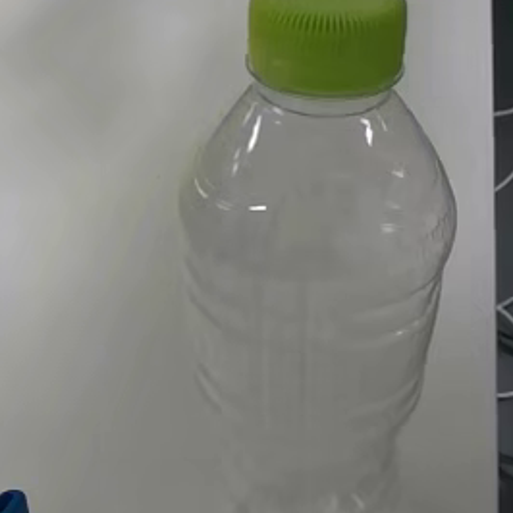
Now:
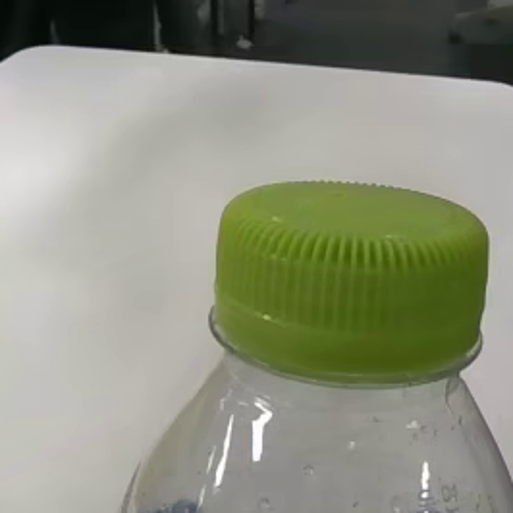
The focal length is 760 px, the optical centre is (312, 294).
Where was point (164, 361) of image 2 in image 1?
[128, 146]
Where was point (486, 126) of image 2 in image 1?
out of view
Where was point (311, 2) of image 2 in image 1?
out of view
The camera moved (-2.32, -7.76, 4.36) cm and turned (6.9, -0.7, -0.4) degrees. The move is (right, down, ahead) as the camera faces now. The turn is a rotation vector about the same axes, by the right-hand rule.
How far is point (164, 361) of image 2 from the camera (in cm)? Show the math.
Match in image 1: (128, 146)
Lens distortion: small
Without the rotation = (128, 146) rotated by (-6.9, 0.7, 0.4) degrees = (141, 238)
Disparity in y = 238 - 361 = -123 px
Pixels from centre = 238 - 294 = -56 px
Depth = (focal length · move down - pixels from centre · move ahead) / disparity = (760 · (-7.76) - (-56) · 4.36) / (-123) = (-5897.6 - (-244.16)) / (-123) = -5653.44 / (-123) = 46.0 cm
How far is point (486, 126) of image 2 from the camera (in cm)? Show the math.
Match in image 1: out of view, so can't triangulate
Estimated depth ≈ 75.7 cm
